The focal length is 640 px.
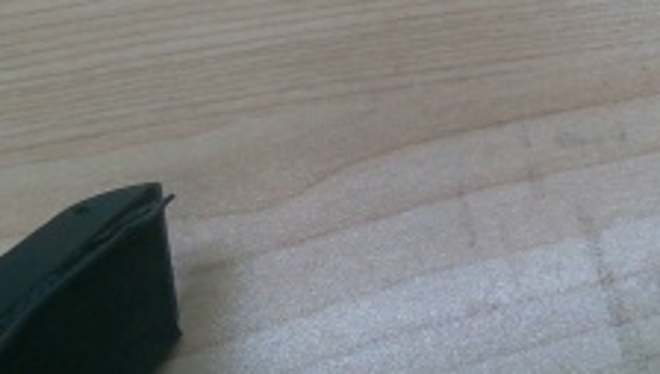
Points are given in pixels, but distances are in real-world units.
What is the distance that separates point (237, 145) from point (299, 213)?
0.058 feet

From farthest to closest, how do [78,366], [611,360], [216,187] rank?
1. [216,187]
2. [611,360]
3. [78,366]

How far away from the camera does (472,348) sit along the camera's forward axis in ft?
0.316

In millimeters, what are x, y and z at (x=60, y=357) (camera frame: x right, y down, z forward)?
(-26, 17, 67)

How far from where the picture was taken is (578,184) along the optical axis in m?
0.105

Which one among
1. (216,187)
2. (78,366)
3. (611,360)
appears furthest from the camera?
(216,187)

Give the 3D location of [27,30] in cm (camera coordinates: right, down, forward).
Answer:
(-5.8, -3.1, 13.2)

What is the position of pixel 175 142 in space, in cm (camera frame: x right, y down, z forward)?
(-2.7, -0.8, 11.8)

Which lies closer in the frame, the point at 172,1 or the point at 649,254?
the point at 649,254

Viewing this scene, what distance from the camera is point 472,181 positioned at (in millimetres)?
108

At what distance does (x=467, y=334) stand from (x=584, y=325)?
0.018 meters

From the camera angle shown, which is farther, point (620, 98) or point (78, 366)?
point (620, 98)

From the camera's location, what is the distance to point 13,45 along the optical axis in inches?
5.16

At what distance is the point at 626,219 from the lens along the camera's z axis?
102 millimetres

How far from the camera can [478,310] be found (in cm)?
9.9

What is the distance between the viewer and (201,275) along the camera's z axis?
4.20 inches

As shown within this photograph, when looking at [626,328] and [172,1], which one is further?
[172,1]

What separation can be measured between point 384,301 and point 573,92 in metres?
0.052

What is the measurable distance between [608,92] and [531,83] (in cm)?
1.4

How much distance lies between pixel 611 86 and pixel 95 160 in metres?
0.094

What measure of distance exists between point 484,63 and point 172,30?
6.1 cm

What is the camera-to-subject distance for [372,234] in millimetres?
106

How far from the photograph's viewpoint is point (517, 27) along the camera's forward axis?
0.120 meters
